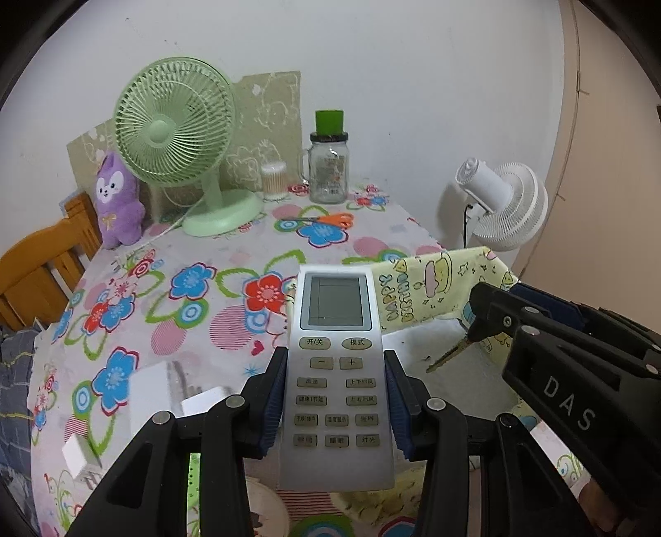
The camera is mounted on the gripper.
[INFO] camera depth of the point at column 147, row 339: 24.9 cm
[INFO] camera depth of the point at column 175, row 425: 6.3 cm
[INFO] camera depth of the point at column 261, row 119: 44.8 cm
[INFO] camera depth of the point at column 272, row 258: 35.9 cm
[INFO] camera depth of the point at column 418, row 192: 69.9 cm
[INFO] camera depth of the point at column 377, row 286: 19.6 cm
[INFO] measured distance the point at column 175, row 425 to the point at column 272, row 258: 31.1 cm
